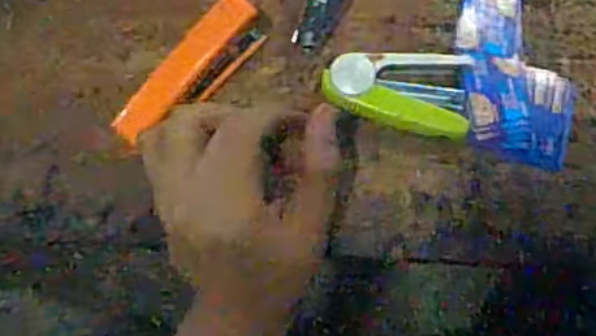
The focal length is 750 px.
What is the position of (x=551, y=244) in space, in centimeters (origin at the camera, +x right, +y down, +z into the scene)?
(14.9, 4.6, 43.2)

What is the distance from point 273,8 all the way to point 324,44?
1.79 inches

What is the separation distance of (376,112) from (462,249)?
95 mm

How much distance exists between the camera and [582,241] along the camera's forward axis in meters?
0.428

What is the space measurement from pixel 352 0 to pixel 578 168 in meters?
0.172

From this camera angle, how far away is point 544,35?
450 mm

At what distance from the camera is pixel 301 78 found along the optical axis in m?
0.458

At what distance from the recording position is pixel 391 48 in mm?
455

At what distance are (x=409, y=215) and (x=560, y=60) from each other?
5.32 inches

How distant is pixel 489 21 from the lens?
0.454m

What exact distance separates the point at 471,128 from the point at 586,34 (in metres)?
0.100

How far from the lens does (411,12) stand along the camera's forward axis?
0.461 meters

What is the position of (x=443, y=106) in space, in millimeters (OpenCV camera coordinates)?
(86, -36, 436)

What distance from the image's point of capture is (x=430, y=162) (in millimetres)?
438

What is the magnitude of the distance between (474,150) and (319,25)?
0.120 m

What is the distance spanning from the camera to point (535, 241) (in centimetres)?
43.4

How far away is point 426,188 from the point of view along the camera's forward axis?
43.9 centimetres

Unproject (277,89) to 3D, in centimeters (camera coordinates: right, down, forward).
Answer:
(-1.2, -4.8, 45.5)
